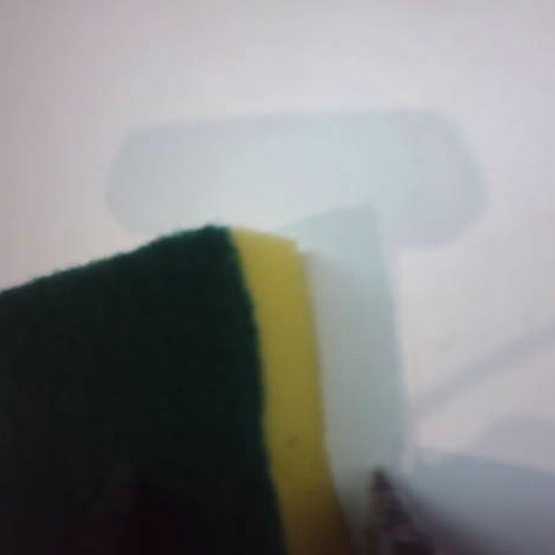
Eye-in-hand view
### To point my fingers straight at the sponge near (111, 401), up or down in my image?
up

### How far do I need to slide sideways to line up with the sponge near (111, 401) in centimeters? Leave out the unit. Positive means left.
2.5

